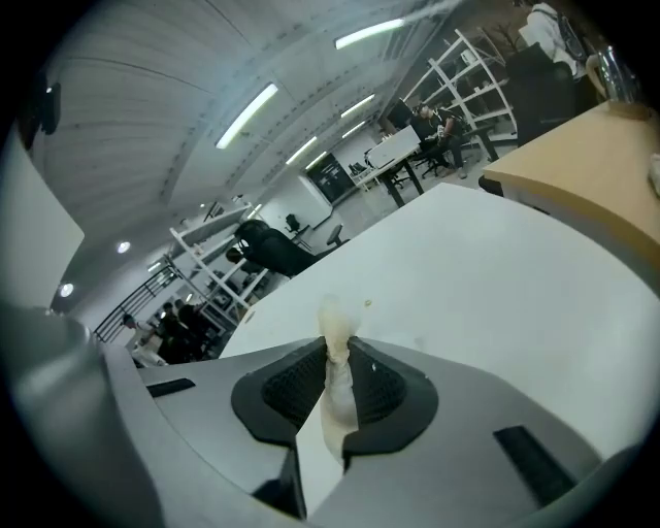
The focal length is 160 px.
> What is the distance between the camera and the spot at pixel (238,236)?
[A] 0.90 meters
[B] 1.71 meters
A
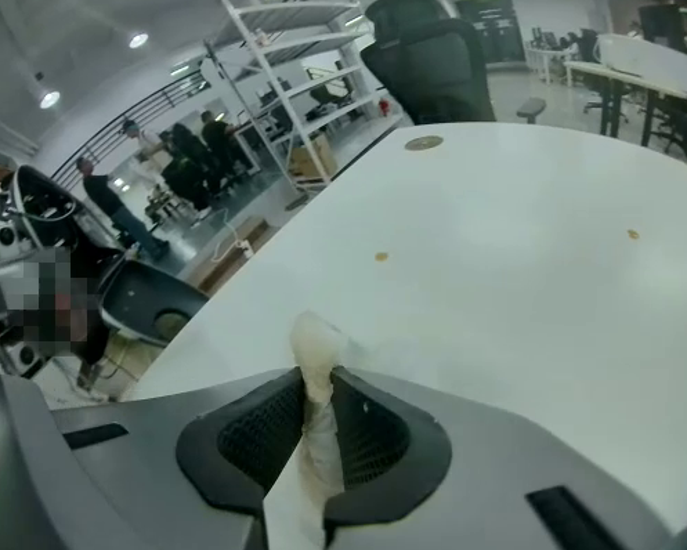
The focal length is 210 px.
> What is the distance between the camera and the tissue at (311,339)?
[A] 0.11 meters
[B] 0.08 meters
A
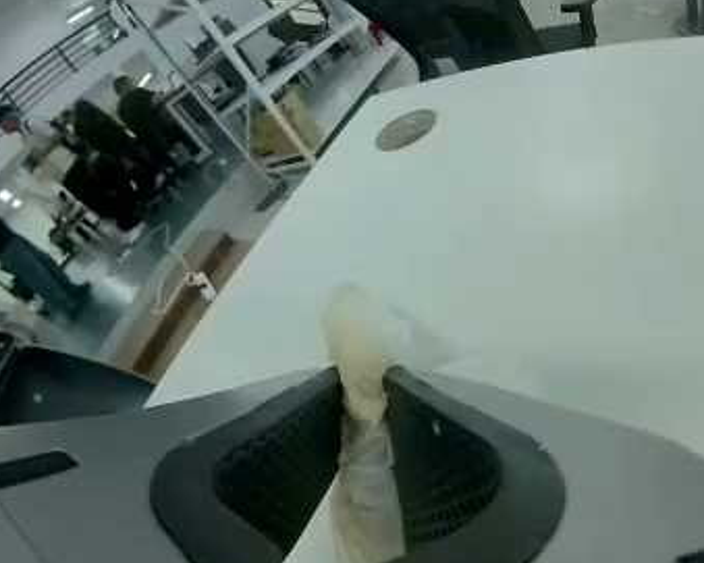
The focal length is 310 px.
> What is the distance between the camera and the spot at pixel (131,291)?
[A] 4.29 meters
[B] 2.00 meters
B
